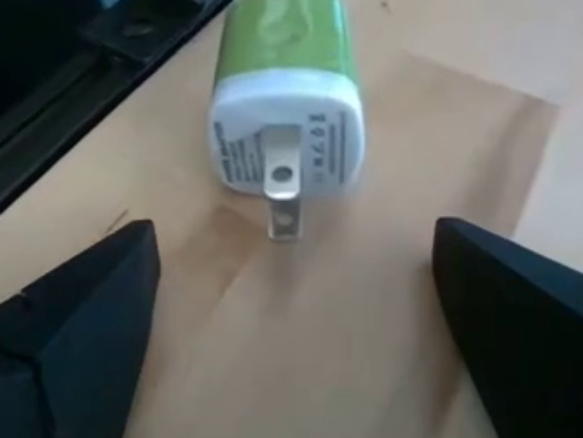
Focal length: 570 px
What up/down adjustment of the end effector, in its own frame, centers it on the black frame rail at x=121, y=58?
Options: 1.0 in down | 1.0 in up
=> 1.0 in up
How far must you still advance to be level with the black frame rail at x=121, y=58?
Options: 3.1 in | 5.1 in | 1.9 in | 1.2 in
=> 1.9 in
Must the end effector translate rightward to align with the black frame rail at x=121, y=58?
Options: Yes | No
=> No
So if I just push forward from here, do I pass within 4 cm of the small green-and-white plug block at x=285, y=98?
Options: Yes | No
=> Yes
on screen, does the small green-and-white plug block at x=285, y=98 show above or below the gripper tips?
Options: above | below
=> above
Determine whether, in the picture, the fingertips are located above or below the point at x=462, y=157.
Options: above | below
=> below
